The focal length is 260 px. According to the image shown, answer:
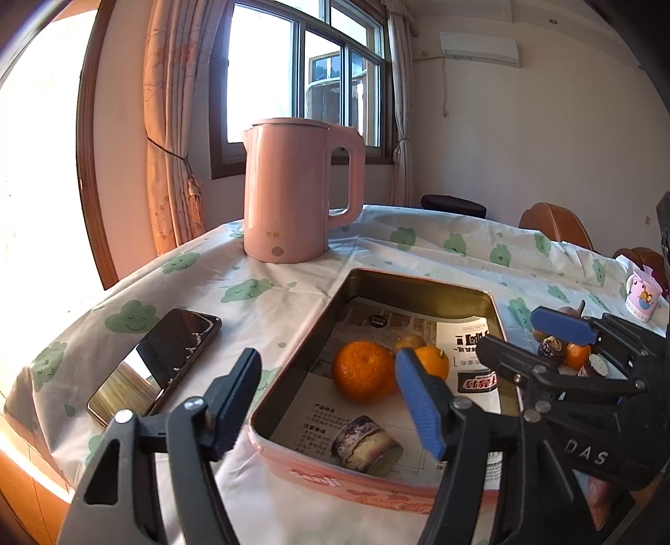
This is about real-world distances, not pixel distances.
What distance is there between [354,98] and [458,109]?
1.10 meters

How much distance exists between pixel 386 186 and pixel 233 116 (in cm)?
155.5

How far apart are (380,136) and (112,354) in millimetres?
2386

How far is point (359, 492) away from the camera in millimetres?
95

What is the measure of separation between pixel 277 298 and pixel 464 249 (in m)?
0.33

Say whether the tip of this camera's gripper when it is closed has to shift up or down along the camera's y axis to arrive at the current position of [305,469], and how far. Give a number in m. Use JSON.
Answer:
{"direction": "down", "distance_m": 0.050}

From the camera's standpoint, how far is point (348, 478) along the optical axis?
0.09 m

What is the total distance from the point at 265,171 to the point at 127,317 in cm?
25.8

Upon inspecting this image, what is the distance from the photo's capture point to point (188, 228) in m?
0.79

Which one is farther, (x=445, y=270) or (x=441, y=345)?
(x=445, y=270)

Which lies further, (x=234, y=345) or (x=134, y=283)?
(x=134, y=283)

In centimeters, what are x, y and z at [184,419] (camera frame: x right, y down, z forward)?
(-4.5, 4.1, 6.3)

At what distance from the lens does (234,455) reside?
129mm

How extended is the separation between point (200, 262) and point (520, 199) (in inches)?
102.51

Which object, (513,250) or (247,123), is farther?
(247,123)

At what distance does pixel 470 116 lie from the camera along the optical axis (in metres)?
1.75

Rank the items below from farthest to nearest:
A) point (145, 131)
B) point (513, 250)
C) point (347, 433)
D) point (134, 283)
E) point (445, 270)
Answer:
point (145, 131) > point (513, 250) > point (445, 270) > point (134, 283) > point (347, 433)

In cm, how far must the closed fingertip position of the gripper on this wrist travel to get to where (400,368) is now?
4.0

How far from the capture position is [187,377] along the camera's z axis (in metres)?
0.18

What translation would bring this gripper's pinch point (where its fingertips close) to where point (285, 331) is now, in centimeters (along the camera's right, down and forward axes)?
(-4.1, 0.9, 11.3)

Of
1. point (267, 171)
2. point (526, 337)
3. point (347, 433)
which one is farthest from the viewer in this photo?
point (267, 171)

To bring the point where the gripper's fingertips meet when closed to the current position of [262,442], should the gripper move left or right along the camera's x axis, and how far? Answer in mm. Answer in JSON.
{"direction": "left", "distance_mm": 30}

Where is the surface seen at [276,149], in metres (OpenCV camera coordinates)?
(-0.069, -0.186, 0.307)

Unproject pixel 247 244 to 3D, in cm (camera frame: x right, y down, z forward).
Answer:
(-12.6, -6.6, 38.6)

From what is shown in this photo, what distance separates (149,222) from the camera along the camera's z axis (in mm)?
740

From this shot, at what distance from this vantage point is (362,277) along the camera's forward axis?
264 millimetres

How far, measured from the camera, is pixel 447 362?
0.17 meters
